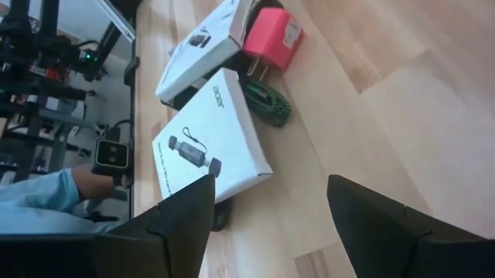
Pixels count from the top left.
- The pink plug is how far from the camera? In centimeters, please. A rough figure will do.
- 20 cm
- Where does the pink plug lie vertically with respect to the gripper's line of approach, according to the wrist camera? In centimeters, please. A rough figure will do.
- 6 cm up
